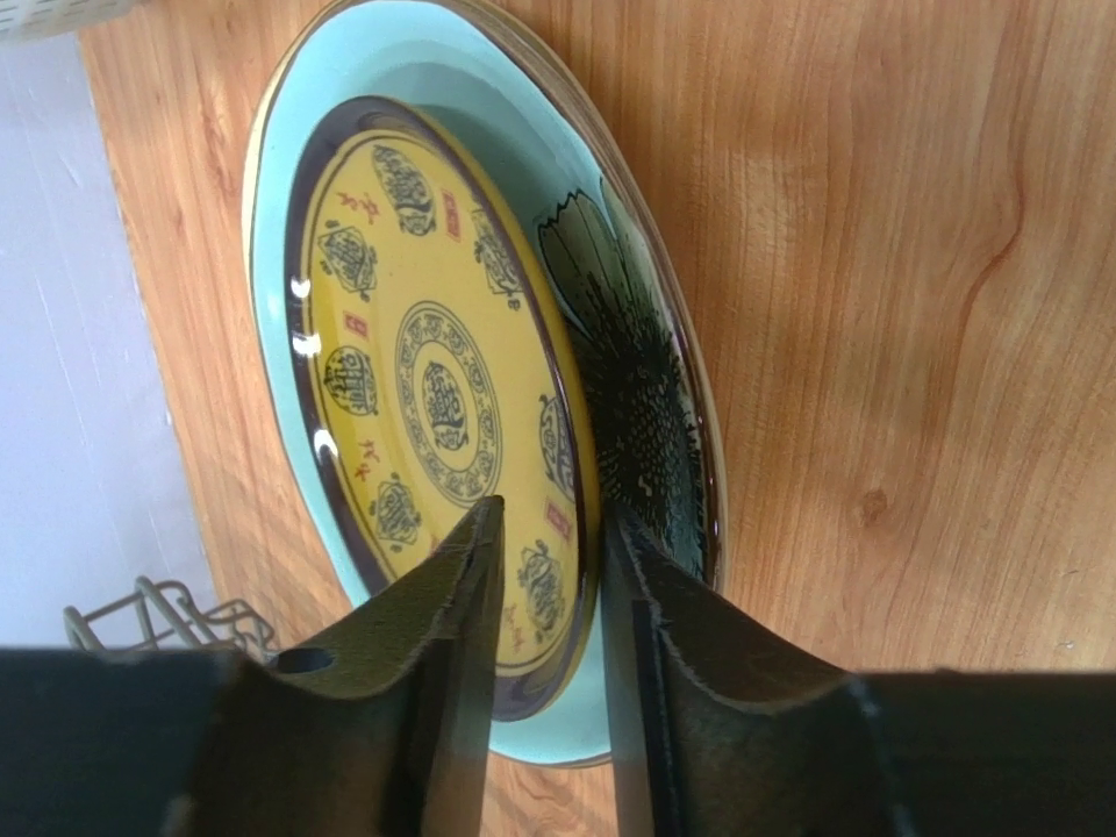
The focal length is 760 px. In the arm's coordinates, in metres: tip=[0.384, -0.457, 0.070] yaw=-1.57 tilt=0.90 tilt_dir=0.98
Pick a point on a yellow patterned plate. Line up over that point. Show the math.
Yellow patterned plate: pixel (431, 384)
Spot straight below the gripper: (706, 447)
Offset right in the image ~ -0.067 m
Offset up in the image ~ 0.005 m
Image right, in the arm's axes = (cos(yaw), sin(yaw)) = (cos(-1.57), sin(-1.57)) = (0.001, -1.000)
Image up, in the arm's axes = (-sin(yaw), cos(yaw)) = (1.000, 0.001)
Move = offset right * image right + offset up * image up = -0.067 * (0.001, -1.000) + 0.005 * (1.000, 0.001) = (0.005, 0.067) m
Goal = tip + move = (0.384, -0.457) + (0.005, 0.067) = (0.389, -0.390) m
Distance to move = sqrt(0.005**2 + 0.067**2) = 0.067 m
Lined up before moving (within 0.02 m)? 0.067 >= 0.02, so no
